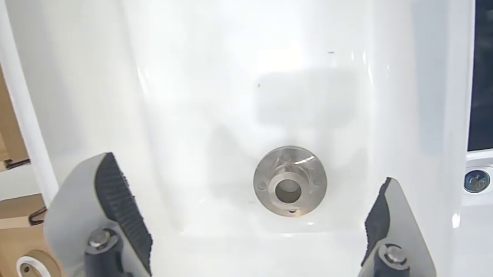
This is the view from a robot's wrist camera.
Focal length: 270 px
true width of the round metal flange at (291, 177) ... 0.056 m.
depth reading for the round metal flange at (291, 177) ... 0.187 m.
